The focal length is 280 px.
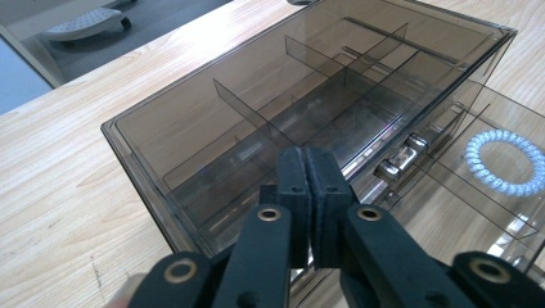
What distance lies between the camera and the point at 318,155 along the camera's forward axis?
10.2 centimetres

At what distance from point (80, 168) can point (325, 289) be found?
10.31 inches

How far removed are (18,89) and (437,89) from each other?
57.00 inches

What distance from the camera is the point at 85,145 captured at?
301 mm

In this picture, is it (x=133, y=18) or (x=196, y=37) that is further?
(x=133, y=18)

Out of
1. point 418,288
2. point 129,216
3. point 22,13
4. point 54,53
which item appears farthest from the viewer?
point 54,53

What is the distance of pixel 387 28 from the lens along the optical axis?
230mm

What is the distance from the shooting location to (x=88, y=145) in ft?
0.985

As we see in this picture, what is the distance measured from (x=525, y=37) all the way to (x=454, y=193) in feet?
0.796

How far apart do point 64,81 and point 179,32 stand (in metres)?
1.267

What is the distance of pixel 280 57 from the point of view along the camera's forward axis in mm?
226

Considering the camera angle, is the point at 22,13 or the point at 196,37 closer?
the point at 196,37

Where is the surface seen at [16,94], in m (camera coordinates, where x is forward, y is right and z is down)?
(1.089, -1.010, -0.236)

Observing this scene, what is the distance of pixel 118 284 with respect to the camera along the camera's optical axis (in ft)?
0.694

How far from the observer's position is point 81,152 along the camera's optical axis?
0.296 meters

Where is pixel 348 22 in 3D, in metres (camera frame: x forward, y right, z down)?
(0.255, 0.070, -0.121)

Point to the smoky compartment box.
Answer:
(192,128)

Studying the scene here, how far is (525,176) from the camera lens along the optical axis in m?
0.226
